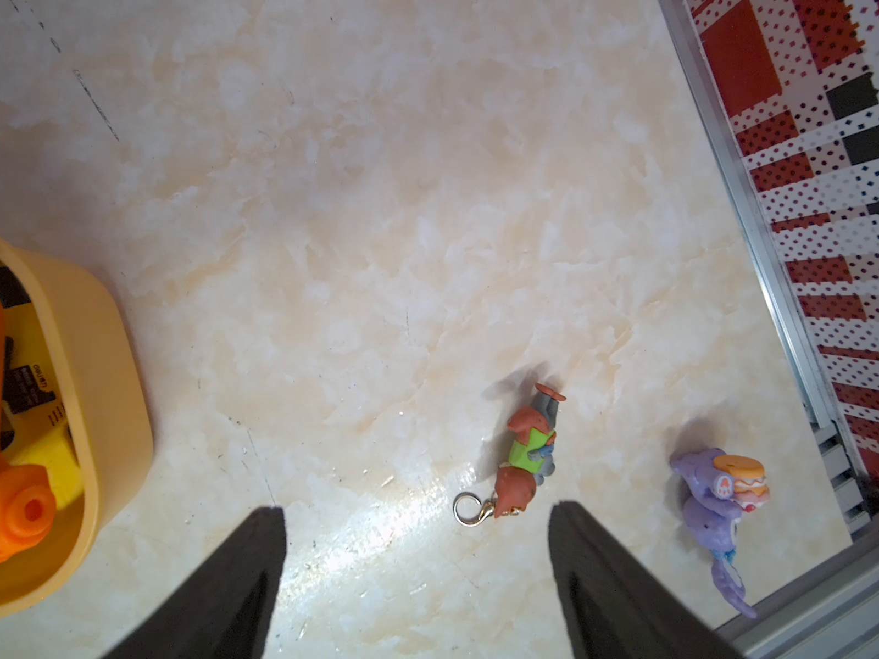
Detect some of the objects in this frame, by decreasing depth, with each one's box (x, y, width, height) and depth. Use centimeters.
- brown figurine keychain: [453, 383, 113, 144]; 23.8 cm
- purple toy figurine: [671, 449, 98, 169]; 23.4 cm

